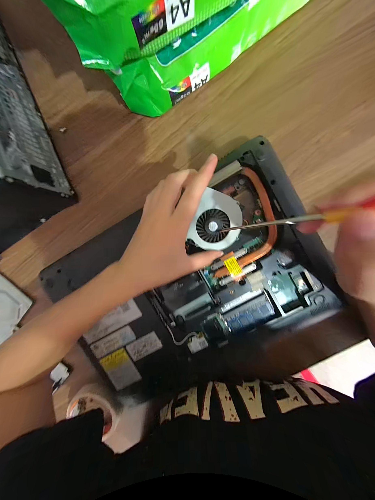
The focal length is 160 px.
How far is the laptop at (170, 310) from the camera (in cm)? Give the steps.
Edge pixels: (83, 348), (305, 209)
Actual size ≈ 37.2 cm
Size in the image = sqrt((305 - 83)^2 + (348 - 209)^2) = 262 px
Distance = focal length * actual size / size in the image = 160 * 37.2 / 262 = 22.7 cm
